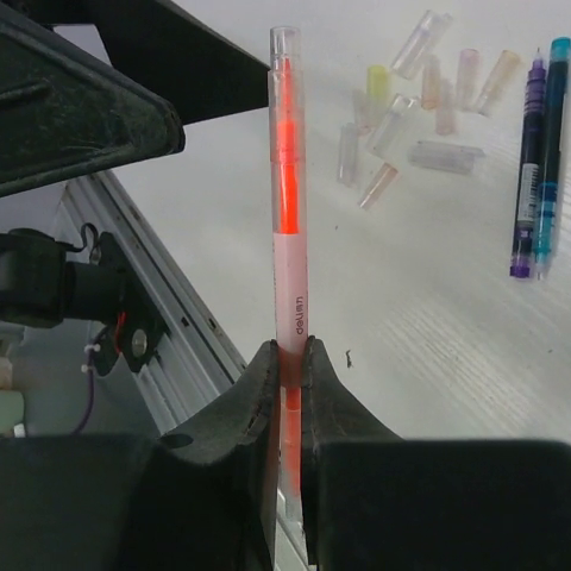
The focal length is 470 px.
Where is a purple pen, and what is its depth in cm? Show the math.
Pixel: (535, 86)
Endpoints: (520, 278), (539, 52)
Apparent size = √((539 − 520)² + (278 − 52)²) = 227 px
Real size ≈ 12.1 cm
Depth = focal length × real size ÷ apparent size = 470 × 12.1 ÷ 227 = 25.1 cm
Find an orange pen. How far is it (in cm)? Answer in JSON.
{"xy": [287, 89], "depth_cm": 12.1}
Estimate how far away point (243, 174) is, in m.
0.414
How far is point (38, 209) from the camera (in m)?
0.717
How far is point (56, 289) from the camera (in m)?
0.444
